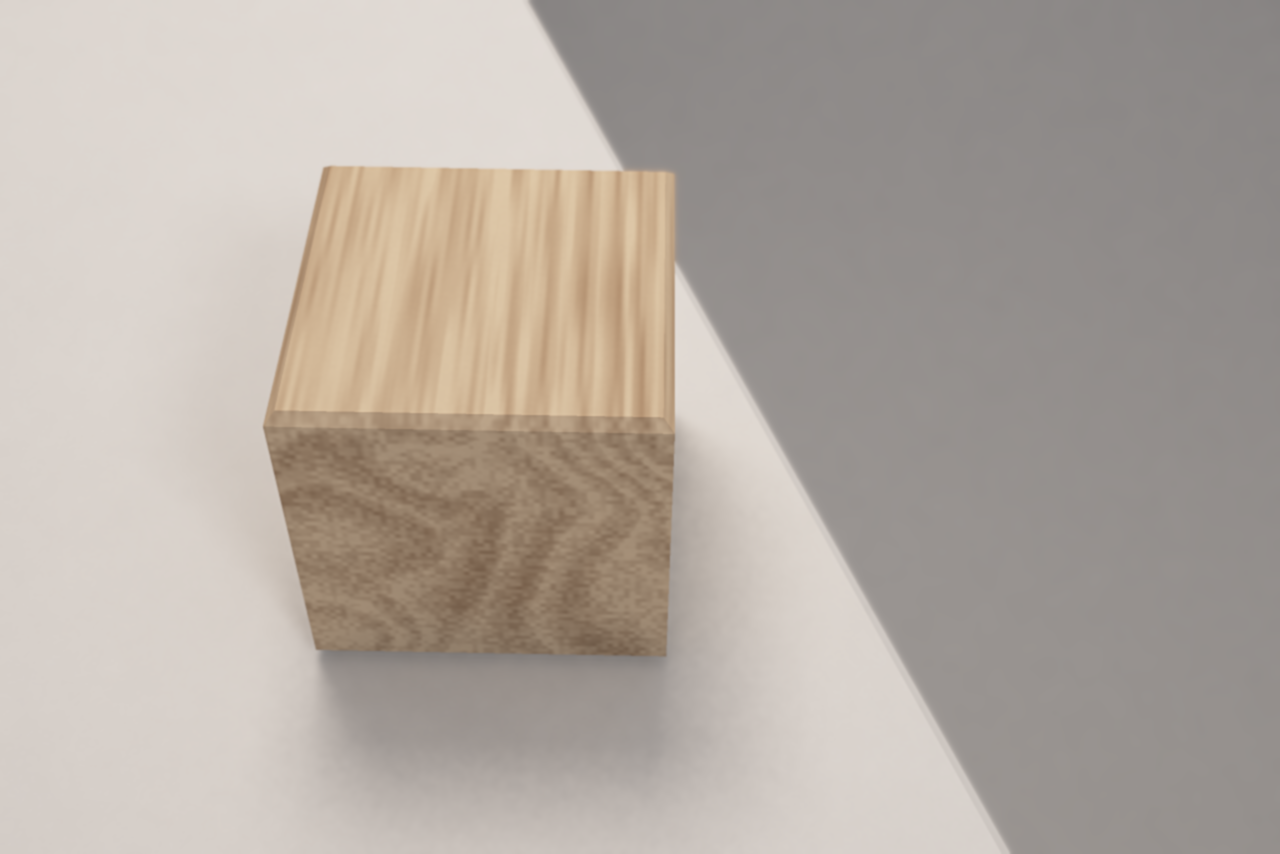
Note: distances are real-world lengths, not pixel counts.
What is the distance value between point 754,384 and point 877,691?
1344 mm

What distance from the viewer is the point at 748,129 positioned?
6.014 ft

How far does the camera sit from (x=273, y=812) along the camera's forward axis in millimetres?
210

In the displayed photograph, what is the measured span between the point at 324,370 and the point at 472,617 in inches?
1.69

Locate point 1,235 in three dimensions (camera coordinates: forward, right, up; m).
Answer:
(0.286, -0.112, 0.034)

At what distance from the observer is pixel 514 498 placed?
0.201 meters

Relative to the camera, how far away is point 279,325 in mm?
271

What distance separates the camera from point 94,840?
0.207 m

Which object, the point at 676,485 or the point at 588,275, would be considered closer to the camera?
the point at 588,275

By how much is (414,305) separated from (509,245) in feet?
0.053

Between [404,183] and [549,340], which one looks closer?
[549,340]

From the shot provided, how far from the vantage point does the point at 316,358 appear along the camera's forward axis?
0.648 ft

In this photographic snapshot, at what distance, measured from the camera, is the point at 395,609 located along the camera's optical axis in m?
0.218

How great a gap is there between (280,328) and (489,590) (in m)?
0.079

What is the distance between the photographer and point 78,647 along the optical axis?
227 mm

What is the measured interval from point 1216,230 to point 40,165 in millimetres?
1605

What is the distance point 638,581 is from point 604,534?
0.42 inches

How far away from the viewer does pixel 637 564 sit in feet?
0.690

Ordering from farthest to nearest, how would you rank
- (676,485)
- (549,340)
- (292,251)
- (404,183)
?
(292,251) > (676,485) > (404,183) > (549,340)

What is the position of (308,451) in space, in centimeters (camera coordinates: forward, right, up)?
(19.5, -4.0, -0.3)

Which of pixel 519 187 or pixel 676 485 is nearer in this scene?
pixel 519 187

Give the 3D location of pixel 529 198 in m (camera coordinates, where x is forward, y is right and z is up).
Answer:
(0.218, -0.015, 0.031)

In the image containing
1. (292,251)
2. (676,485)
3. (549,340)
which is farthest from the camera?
(292,251)
